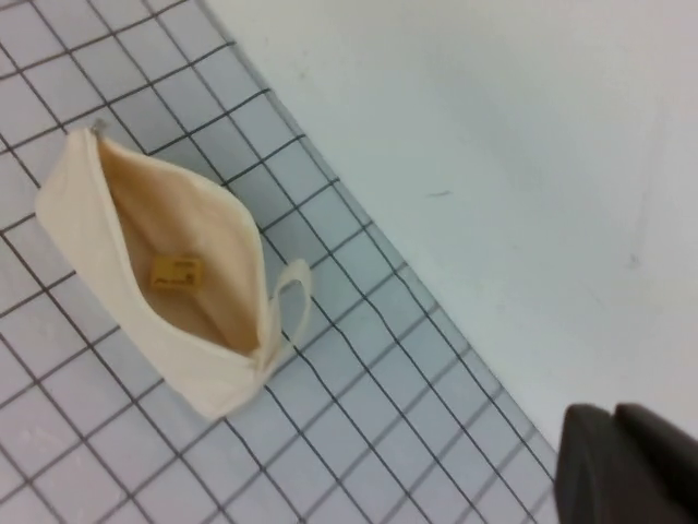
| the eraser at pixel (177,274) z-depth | 468 mm |
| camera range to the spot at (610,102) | 361 mm |
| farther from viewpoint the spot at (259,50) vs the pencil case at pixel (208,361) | the spot at (259,50) |
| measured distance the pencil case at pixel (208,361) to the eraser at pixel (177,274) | 104 mm |
